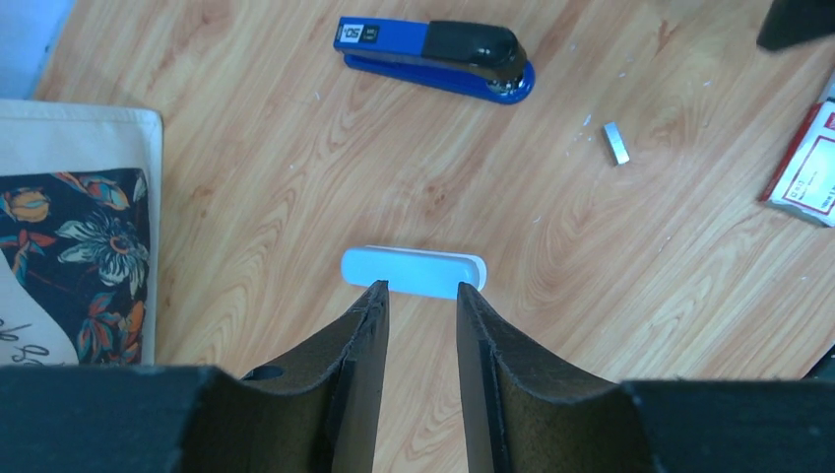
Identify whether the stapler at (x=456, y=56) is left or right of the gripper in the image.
right

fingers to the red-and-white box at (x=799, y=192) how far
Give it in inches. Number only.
10.4

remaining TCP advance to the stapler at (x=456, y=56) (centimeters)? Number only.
18.2

